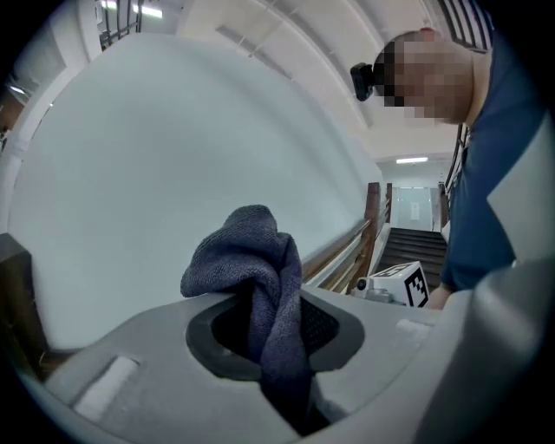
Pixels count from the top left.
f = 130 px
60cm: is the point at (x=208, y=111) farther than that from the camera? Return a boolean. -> False
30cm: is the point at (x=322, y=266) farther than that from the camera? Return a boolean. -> True
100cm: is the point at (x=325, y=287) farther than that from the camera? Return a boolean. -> False
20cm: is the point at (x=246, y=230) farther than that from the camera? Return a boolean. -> False
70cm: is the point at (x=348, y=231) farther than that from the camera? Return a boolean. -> True
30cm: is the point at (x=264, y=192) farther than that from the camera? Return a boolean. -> True
